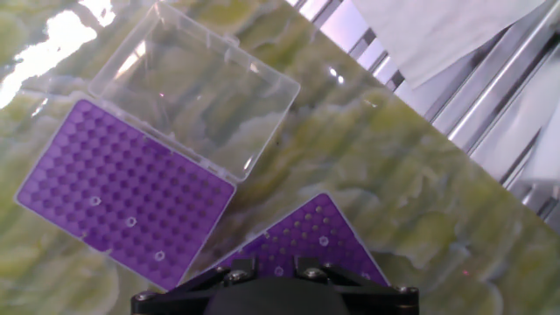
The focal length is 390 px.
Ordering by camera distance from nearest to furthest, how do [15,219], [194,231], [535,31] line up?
[194,231], [15,219], [535,31]

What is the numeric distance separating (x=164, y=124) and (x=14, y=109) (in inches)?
4.51

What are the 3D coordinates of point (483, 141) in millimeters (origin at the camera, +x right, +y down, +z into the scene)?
(162, -10, 320)

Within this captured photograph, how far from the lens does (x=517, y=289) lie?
31.2 centimetres

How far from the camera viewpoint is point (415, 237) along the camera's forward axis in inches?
12.25

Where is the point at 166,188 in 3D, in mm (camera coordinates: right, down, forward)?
(-76, 23, 262)

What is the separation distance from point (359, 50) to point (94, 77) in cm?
20.9

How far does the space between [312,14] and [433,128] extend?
133 millimetres

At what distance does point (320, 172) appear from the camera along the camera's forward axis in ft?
1.021

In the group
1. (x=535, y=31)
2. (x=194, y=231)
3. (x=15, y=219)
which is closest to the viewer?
(x=194, y=231)

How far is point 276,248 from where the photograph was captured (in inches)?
10.33

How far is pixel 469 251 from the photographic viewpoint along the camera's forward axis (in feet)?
1.025

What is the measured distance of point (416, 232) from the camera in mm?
311

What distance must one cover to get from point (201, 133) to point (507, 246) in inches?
10.13

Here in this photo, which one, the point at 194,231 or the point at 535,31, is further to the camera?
the point at 535,31

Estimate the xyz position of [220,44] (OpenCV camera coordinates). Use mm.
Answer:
(-49, -87, 313)

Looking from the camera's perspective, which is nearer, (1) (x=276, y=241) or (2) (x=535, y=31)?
(1) (x=276, y=241)

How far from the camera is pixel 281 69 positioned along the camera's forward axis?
314mm

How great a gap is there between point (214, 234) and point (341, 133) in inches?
5.00

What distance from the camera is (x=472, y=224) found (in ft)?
1.030

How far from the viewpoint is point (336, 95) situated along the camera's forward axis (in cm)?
31.5

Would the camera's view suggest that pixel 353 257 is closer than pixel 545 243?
Yes

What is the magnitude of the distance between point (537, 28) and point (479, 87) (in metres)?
0.071
